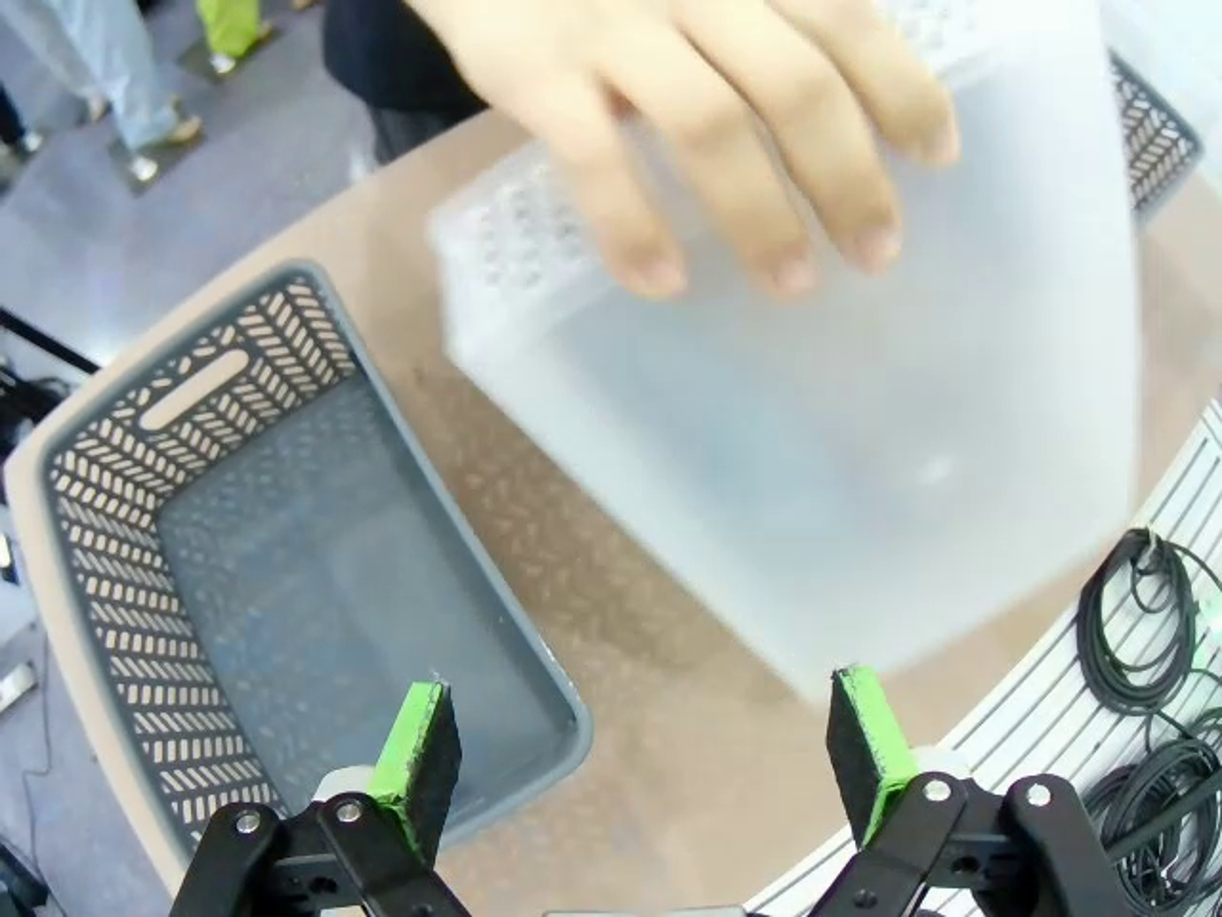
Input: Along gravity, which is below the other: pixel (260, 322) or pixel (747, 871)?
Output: Pixel (747, 871).
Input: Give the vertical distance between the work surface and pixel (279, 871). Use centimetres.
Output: Roughly 33.2 cm.
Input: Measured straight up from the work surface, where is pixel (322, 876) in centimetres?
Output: Roughly 32.8 cm.
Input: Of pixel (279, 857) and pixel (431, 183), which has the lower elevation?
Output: Pixel (431, 183).
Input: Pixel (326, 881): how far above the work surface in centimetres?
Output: Roughly 32.6 cm.
